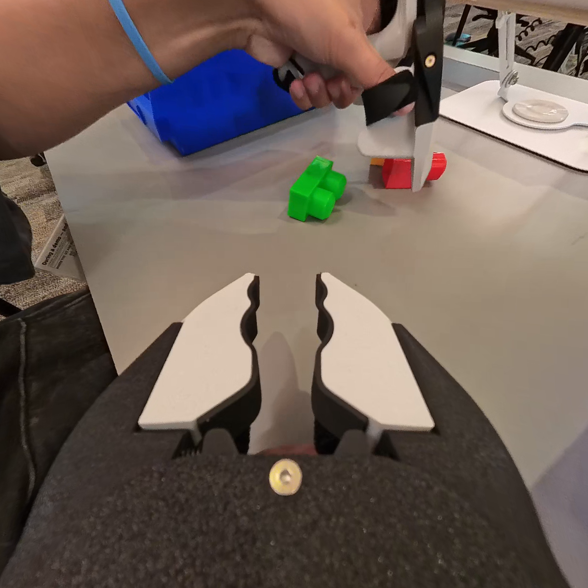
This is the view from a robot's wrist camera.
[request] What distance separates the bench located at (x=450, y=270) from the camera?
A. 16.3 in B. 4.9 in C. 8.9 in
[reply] C.
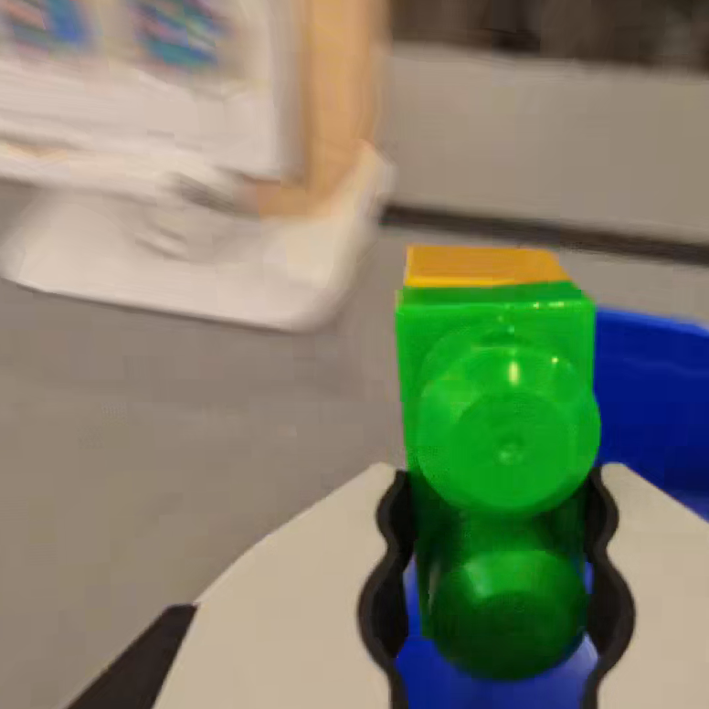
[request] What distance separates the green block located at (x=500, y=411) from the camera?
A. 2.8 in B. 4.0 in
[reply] B.
